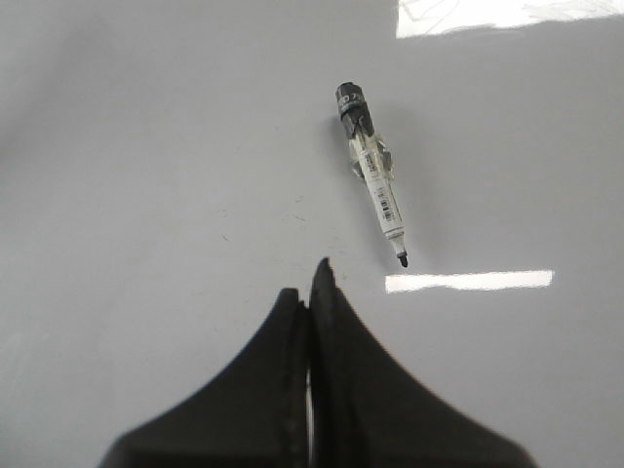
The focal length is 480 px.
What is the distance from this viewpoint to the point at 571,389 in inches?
12.35

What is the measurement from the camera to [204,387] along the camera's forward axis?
0.247ft

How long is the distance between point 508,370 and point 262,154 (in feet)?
0.755

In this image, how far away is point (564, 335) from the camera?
0.321 m

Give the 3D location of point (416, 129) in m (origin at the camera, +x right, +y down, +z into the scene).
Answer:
(0.079, -0.063, 0.362)

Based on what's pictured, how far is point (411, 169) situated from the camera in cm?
35.5

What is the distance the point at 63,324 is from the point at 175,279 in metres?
0.085

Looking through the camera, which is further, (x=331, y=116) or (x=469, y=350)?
(x=331, y=116)

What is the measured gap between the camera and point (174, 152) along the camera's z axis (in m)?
0.373

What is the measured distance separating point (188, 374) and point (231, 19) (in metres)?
0.280

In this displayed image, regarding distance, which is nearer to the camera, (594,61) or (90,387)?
(90,387)

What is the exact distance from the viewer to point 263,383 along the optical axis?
0.247ft

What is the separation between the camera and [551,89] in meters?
0.361

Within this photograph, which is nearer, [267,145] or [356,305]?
[356,305]

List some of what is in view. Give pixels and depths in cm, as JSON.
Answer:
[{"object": "uncapped marker", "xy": [374, 176], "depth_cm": 32.8}]

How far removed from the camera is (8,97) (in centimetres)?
39.3

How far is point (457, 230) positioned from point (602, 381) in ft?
0.433

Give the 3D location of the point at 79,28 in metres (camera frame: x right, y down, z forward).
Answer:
(-0.195, -0.154, 0.404)
